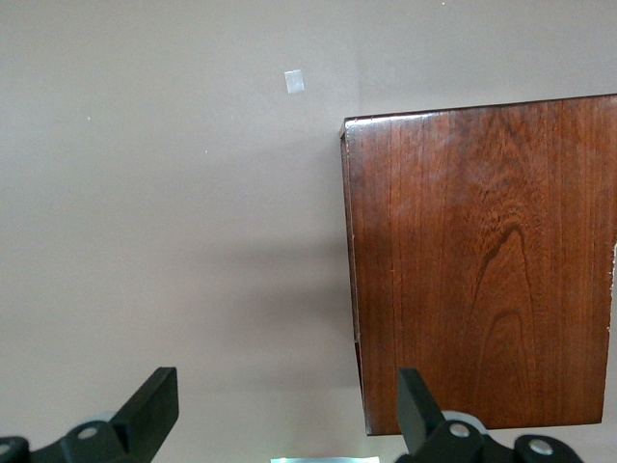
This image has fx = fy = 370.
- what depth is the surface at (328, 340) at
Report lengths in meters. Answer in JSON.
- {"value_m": 0.615}
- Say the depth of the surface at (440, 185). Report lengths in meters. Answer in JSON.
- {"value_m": 0.354}
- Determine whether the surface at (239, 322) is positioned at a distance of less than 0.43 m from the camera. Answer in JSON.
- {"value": false}
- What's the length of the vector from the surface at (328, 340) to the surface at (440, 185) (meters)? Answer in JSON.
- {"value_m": 0.354}
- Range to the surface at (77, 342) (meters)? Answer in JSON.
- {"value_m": 0.633}
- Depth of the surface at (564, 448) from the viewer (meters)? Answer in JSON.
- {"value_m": 0.094}
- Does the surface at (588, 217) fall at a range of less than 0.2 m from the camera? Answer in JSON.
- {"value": false}
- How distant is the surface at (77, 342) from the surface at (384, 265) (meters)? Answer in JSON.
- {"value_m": 0.561}
